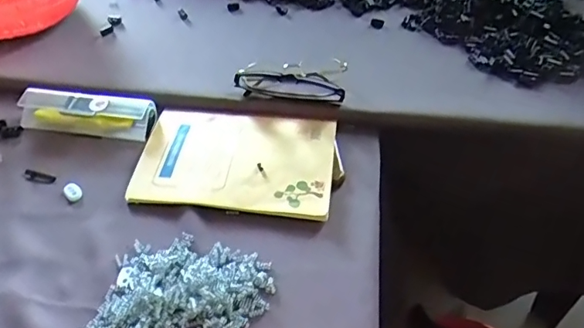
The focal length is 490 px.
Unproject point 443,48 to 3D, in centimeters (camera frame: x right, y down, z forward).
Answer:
(20.8, -15.9, 67.3)

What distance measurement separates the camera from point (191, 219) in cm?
48.8

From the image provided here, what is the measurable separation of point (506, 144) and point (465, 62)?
14.5 centimetres

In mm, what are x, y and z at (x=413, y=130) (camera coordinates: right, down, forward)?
(143, -39, 578)

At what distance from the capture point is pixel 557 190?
1.967 ft

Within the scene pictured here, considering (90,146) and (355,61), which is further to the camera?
(355,61)

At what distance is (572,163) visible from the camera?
0.560 meters

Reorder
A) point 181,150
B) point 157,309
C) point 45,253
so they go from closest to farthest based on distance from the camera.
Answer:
1. point 157,309
2. point 45,253
3. point 181,150

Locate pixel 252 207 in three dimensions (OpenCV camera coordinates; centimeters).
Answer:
(-4.0, 4.3, 49.2)

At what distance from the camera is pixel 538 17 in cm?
67.6

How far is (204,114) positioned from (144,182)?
0.121 m

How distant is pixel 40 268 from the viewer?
456mm

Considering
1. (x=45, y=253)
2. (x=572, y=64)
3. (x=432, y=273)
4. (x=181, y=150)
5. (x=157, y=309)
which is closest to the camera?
(x=157, y=309)

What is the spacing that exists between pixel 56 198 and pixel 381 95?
43.6 cm

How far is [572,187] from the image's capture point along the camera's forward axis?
0.590 m

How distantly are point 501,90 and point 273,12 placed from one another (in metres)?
0.343

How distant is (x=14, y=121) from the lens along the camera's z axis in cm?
59.1

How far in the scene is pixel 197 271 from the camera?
0.435m

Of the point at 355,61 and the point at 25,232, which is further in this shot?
the point at 355,61

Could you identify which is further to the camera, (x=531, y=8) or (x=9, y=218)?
(x=531, y=8)

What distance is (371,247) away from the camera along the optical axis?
47.0 cm

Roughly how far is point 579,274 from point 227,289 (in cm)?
52.4

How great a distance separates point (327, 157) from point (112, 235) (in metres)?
0.234
